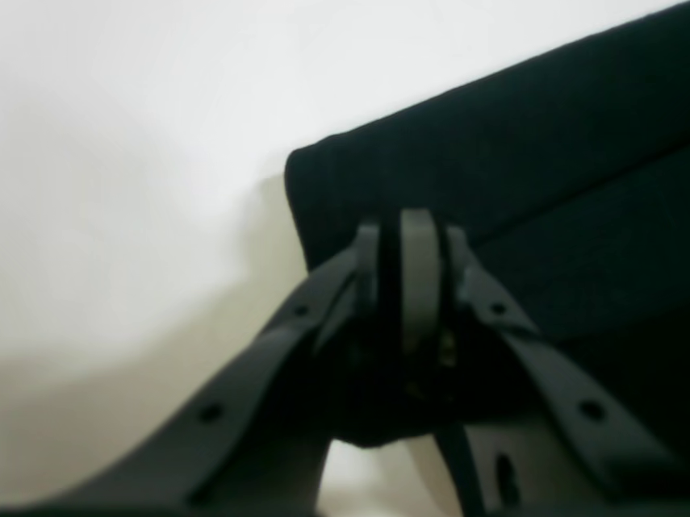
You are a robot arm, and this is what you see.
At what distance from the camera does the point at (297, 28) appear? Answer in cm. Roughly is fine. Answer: About 18 cm.
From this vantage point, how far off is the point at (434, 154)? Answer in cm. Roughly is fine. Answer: About 14 cm.
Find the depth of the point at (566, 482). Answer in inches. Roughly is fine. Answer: About 2 in.
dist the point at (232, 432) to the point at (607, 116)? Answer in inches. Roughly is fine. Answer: About 6 in.
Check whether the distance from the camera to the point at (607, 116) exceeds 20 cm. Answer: No.
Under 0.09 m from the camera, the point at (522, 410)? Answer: Yes.
